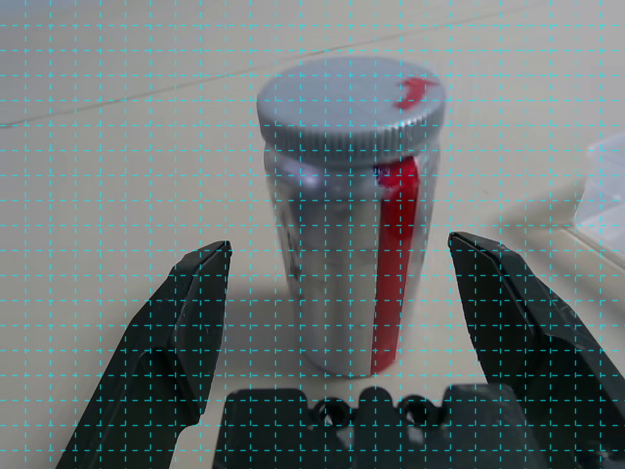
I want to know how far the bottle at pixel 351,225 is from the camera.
10.3 centimeters.
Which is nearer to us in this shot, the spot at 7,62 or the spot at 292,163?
The spot at 292,163.
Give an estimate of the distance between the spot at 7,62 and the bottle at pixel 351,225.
58.1 centimeters.
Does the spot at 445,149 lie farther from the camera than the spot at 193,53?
Nope.
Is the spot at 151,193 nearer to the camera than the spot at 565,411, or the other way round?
The spot at 565,411.
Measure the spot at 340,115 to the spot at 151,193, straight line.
20.5 centimeters.
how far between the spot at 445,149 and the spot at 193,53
34.2 centimeters.
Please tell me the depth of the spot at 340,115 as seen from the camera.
9.3 centimeters.
